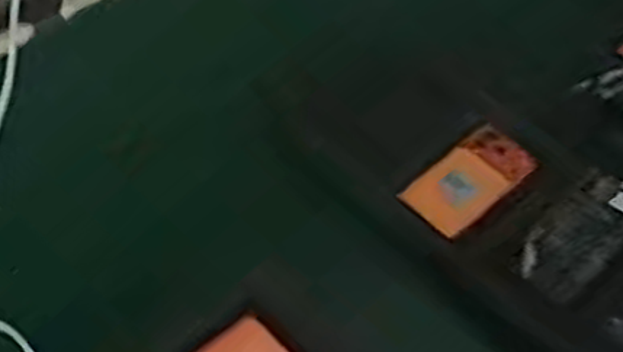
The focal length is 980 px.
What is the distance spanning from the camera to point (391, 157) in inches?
42.56

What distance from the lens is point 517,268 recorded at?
0.994 meters

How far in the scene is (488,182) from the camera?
3.375 feet

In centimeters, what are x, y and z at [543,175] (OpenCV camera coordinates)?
(23.2, -0.1, 105.1)

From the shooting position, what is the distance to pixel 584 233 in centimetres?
99.7

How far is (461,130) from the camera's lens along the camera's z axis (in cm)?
107.3

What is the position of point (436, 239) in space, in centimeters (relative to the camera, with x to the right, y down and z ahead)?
(12.0, 6.2, 99.9)

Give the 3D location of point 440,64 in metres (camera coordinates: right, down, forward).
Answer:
(0.132, -0.117, 1.059)

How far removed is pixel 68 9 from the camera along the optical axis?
61.7cm

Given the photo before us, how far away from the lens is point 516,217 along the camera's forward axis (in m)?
1.005

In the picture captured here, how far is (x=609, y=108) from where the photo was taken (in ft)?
3.424

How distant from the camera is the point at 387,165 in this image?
3.507ft
